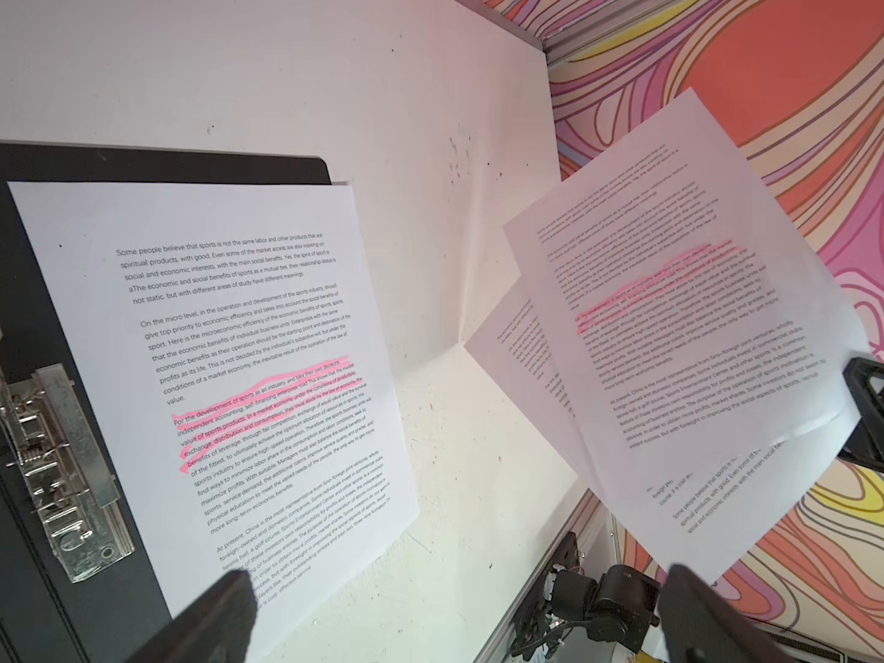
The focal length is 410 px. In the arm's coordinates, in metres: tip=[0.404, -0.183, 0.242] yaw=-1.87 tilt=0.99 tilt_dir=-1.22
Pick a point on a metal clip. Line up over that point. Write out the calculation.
Metal clip: at (73, 489)
Spot straight below the gripper: (139, 476)
Error right in the image ~ -0.028 m
Error up in the image ~ -0.001 m
Image right, in the arm's axes = (cos(yaw), sin(yaw)) = (cos(-1.87), sin(-1.87)) = (-0.295, -0.956)
Image up, in the arm's axes = (-sin(yaw), cos(yaw)) = (0.956, -0.295)
Move = error right * image right + error up * image up = -0.028 * (-0.295, -0.956) + (-0.001) * (0.956, -0.295) = (0.007, 0.027) m
Goal = tip + move = (0.404, -0.183) + (0.007, 0.027) = (0.411, -0.156) m
Distance to move = sqrt(0.007**2 + 0.027**2) = 0.028 m
Lined up to begin with (within 0.02 m)? 0.028 >= 0.02, so no
